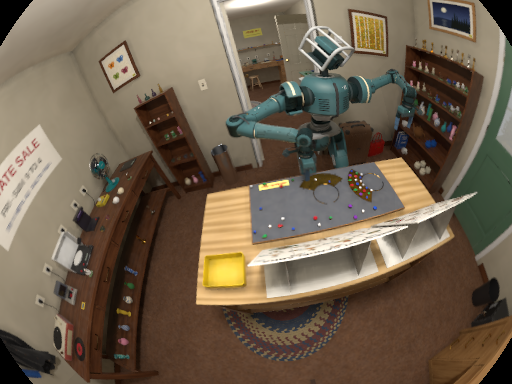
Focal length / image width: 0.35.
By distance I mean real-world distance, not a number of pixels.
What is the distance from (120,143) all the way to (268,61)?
15.009ft

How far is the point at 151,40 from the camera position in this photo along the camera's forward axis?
3.353 ft

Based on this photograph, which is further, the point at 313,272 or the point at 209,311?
the point at 209,311

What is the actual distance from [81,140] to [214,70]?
5.195 feet

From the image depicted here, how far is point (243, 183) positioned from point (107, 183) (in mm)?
1661

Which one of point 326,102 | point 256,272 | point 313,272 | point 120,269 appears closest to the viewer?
point 313,272

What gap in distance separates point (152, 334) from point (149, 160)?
5.877 feet

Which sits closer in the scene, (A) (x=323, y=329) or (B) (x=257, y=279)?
(B) (x=257, y=279)

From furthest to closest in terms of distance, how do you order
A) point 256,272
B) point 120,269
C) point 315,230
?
point 120,269 → point 315,230 → point 256,272

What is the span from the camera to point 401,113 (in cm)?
62.5

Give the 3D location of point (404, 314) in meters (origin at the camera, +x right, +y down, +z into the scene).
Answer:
(1.177, 0.971, 0.805)

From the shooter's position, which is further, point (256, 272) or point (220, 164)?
point (220, 164)

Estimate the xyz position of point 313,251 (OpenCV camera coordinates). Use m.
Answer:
(0.140, 0.145, 0.399)

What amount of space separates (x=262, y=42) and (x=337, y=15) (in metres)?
4.355

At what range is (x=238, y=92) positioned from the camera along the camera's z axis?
1661 millimetres

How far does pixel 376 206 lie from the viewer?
0.659 metres

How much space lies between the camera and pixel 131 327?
3.134 ft

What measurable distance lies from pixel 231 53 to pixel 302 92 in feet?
3.402

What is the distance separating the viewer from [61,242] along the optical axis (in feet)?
2.496

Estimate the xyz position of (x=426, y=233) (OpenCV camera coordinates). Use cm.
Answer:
(74.8, 18.2, 50.6)

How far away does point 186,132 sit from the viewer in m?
1.672

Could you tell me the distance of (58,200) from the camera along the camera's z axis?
0.862 metres

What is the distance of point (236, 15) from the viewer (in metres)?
2.976
